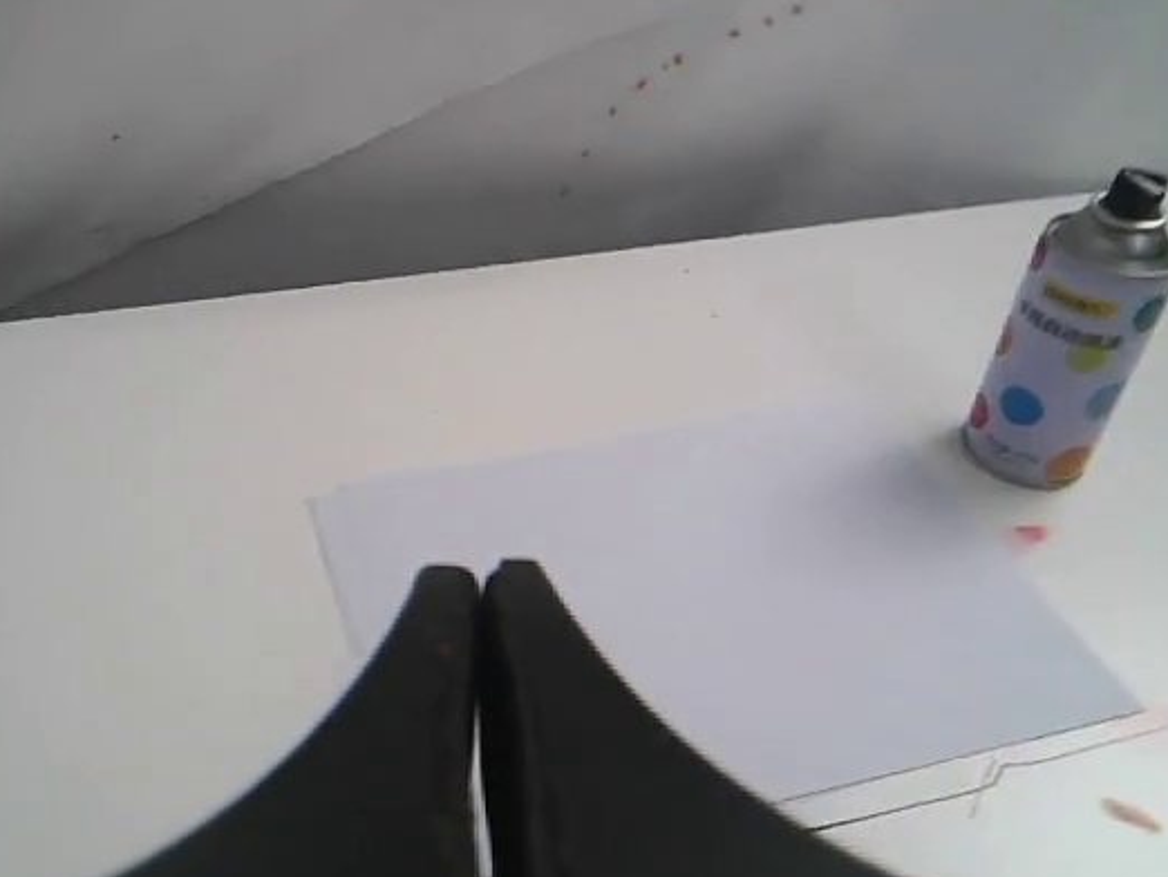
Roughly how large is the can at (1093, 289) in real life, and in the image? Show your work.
Physical size: about 16.4 cm
Edges: (1005, 479), (1149, 171)
Size in the image = sqrt((1149 - 1005)^2 + (479 - 171)^2) = 340 px
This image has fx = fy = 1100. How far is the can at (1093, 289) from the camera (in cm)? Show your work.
Distance from the camera = focal length * physical size / size in the image = 1100 * 16.4 / 340 = 53.1 cm
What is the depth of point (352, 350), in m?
0.65
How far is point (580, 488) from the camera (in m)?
0.56
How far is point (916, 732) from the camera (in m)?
0.46
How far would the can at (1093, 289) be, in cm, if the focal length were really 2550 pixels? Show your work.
Distance from the camera = focal length * physical size / size in the image = 2550 * 16.4 / 340 = 123.0 cm
